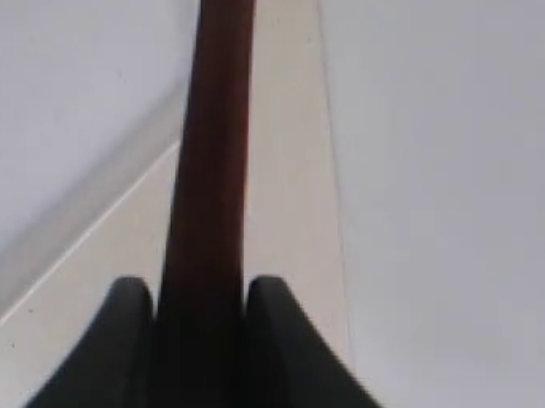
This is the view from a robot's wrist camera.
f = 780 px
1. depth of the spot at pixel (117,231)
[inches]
around 18.0 in
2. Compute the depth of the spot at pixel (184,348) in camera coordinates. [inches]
around 4.2 in
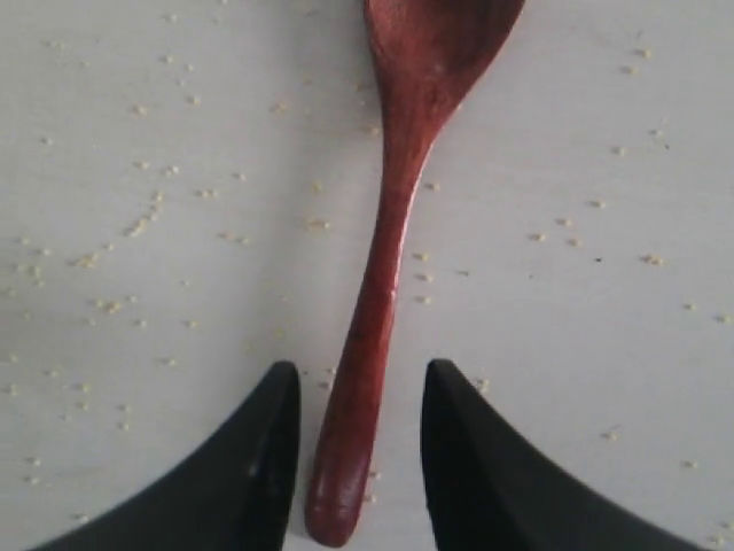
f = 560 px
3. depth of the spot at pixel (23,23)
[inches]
around 6.1 in
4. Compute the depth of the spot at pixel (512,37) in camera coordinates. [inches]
around 6.1 in
